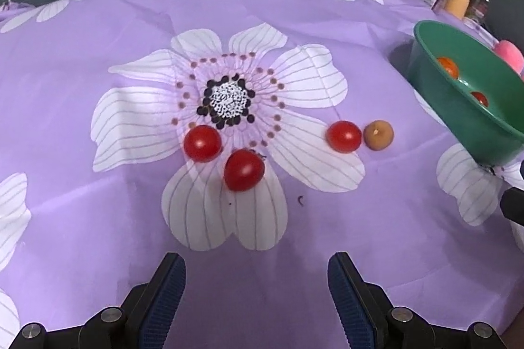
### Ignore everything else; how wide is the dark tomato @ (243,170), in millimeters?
around 30 mm

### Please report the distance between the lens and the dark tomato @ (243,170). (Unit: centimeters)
around 19.5 cm

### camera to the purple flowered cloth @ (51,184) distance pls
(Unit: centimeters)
around 17.9 cm

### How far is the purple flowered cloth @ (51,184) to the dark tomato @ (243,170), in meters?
around 0.146 m

